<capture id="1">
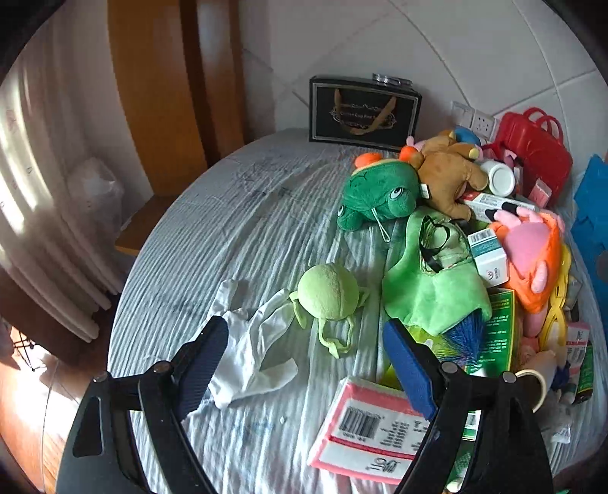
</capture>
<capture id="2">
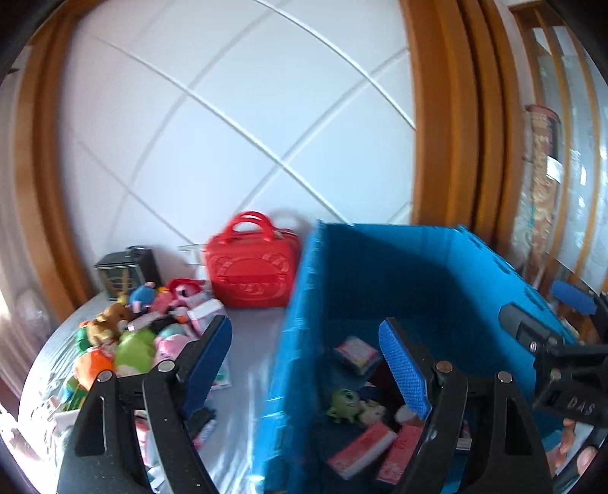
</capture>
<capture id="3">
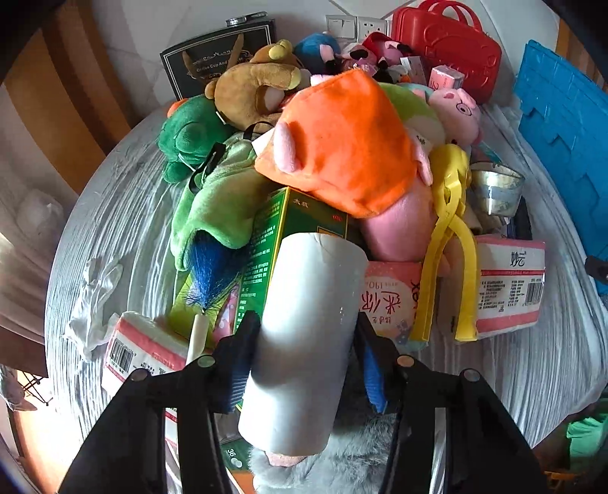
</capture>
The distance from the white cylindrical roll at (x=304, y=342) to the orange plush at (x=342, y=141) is 0.117 meters.
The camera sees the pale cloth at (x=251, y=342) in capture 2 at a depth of 0.603 meters.
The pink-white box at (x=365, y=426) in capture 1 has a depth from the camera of 0.144 meters.
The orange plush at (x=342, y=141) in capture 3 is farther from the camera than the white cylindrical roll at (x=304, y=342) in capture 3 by 0.042 meters.
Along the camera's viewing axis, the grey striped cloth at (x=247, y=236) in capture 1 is 0.350 meters out.
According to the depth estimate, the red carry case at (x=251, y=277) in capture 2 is 0.667 meters from the camera.
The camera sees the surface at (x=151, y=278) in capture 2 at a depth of 0.775 meters.
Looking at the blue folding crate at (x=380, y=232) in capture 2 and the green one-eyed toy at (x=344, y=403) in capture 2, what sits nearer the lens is the green one-eyed toy.
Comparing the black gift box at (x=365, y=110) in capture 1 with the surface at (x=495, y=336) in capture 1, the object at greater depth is the black gift box at (x=365, y=110) in capture 1.
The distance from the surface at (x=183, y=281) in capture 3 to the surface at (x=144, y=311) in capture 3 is 0.064 meters.
